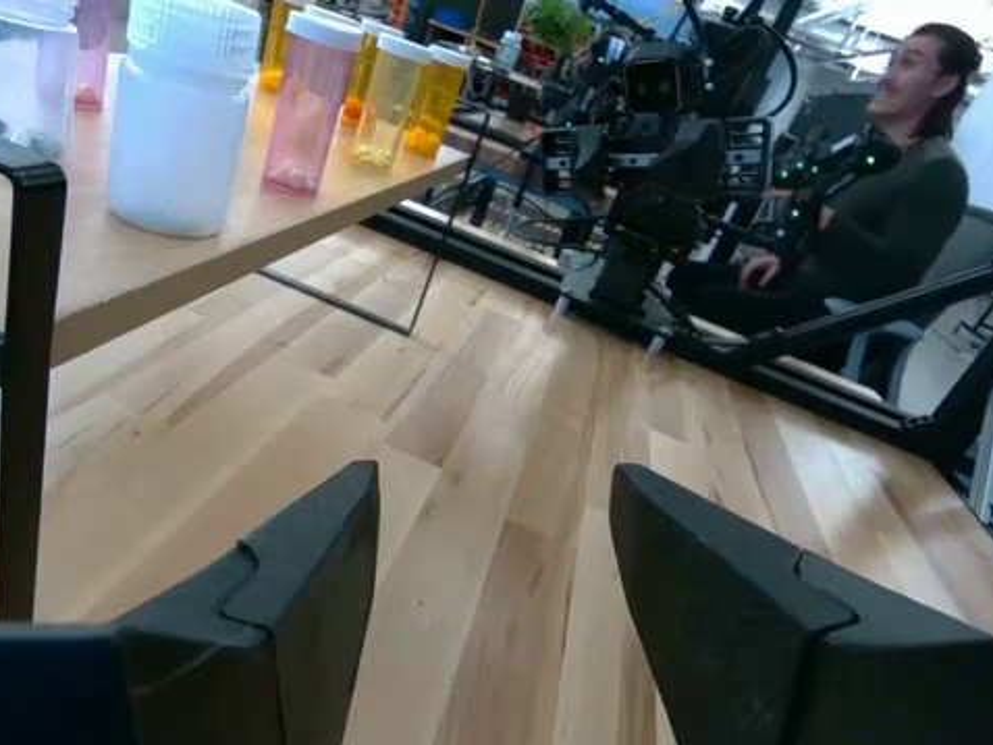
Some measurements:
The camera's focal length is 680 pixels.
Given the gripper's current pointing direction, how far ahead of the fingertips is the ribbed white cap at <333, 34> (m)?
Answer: 0.162m
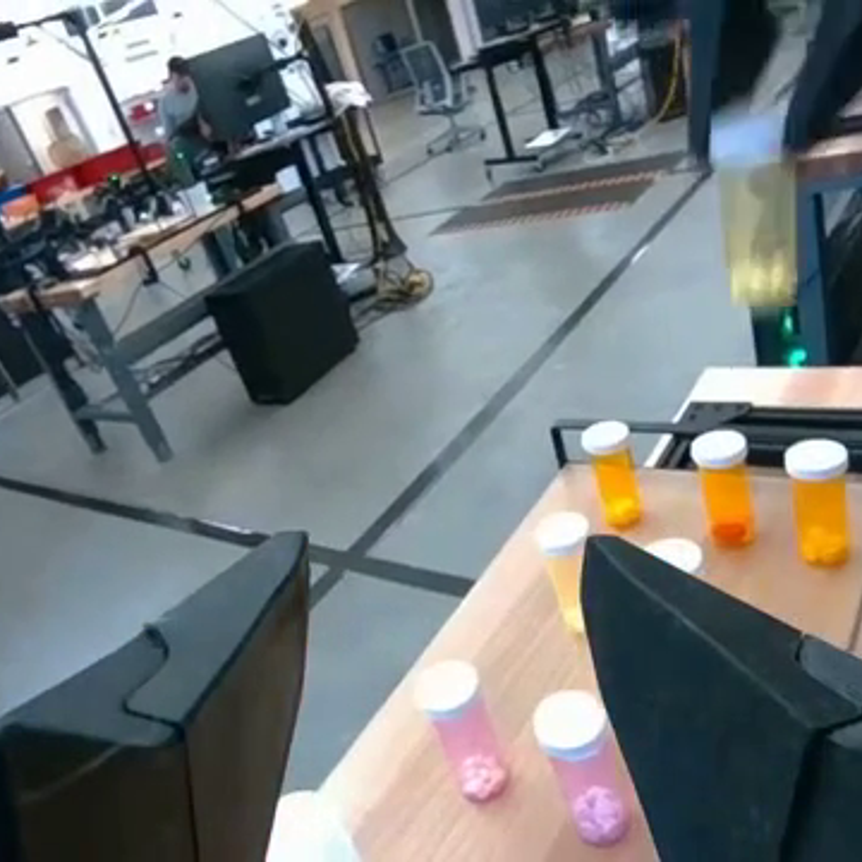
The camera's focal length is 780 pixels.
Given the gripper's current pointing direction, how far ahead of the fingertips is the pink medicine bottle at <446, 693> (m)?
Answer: 0.164m
